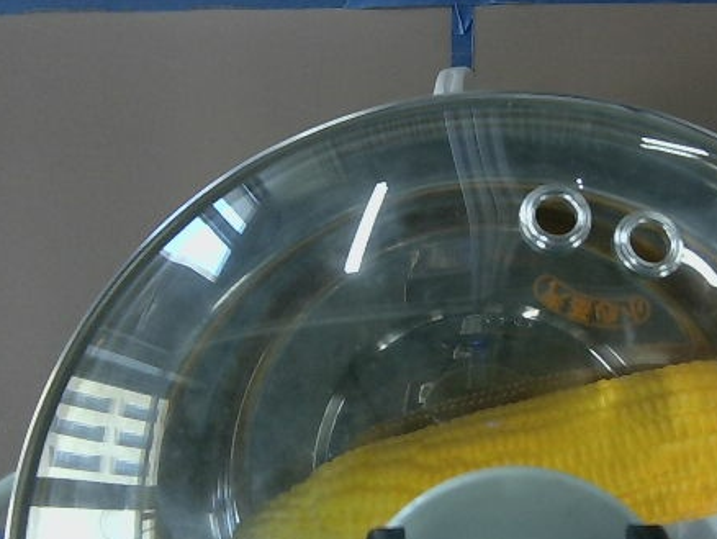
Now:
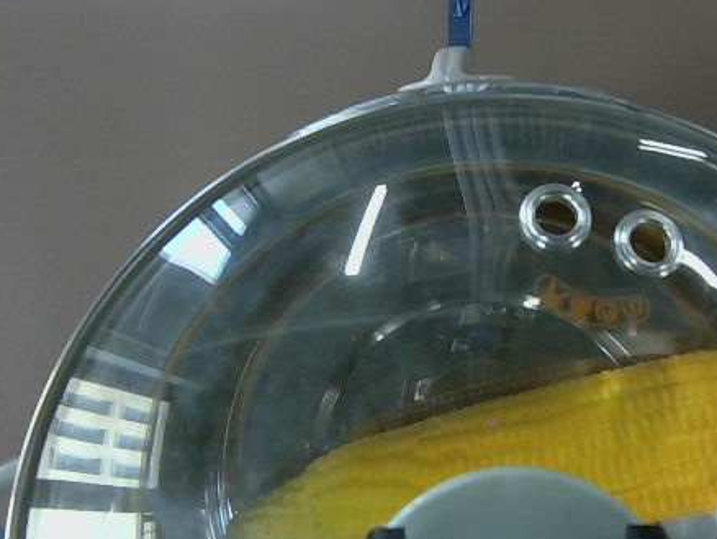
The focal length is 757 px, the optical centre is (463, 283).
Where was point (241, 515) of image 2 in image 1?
[248, 519]
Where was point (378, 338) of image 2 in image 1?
[382, 347]
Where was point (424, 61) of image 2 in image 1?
[427, 78]
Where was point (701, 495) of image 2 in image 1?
[694, 501]
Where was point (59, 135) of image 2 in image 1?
[71, 147]
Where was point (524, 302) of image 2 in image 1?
[523, 312]
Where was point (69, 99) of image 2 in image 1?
[81, 112]
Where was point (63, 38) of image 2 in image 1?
[75, 53]
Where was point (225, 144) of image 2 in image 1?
[232, 157]
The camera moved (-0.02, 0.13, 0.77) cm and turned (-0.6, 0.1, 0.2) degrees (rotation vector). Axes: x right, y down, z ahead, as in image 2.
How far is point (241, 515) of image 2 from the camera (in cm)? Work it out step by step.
In image 1: (248, 519)
Lens distortion: small
Without the rotation = (248, 519) rotated by (0.6, -0.1, -0.2) degrees = (248, 511)
Disparity in x = 248 − 241 = 7 px, too small to triangulate
Estimated depth ≈ 24.4 cm
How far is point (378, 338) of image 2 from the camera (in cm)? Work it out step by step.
In image 1: (382, 347)
Lens distortion: small
Without the rotation = (382, 347) rotated by (0.6, -0.1, -0.2) degrees = (381, 339)
Disparity in x = 381 − 378 = 3 px, too small to triangulate
Estimated depth ≈ 27.7 cm
